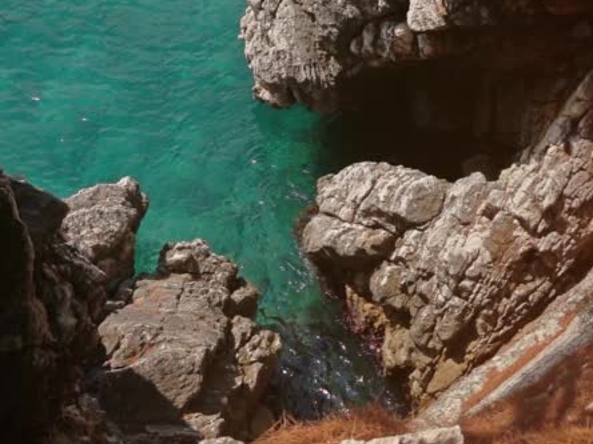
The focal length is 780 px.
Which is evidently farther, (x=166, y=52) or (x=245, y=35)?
(x=166, y=52)

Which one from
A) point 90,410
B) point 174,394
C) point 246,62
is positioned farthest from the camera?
point 246,62

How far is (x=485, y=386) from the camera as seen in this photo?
1484 cm

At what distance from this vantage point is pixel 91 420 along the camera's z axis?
10.3m

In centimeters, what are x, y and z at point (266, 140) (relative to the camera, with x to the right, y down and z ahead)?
(-105, -284, 2703)

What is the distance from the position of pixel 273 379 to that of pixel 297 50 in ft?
30.6

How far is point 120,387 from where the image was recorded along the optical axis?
1420 cm

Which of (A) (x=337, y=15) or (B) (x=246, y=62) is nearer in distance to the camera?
(A) (x=337, y=15)

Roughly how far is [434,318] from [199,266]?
5.77 m

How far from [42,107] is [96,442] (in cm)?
2138

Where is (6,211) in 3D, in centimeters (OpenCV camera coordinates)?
(-327, -12, 867)

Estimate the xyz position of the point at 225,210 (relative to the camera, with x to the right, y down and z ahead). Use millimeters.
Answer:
(-2305, -387, 24998)

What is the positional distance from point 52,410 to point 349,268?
459 inches

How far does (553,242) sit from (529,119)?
4.14m

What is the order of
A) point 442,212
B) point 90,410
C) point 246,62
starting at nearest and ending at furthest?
point 90,410, point 442,212, point 246,62

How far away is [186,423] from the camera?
1409 centimetres

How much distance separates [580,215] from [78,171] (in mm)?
17148

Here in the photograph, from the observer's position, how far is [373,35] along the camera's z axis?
760 inches

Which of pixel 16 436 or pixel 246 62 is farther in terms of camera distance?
pixel 246 62

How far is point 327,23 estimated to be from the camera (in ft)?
65.5

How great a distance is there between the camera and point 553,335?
15.3 meters

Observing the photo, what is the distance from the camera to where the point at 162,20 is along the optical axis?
31.6 m

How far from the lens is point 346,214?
19818mm
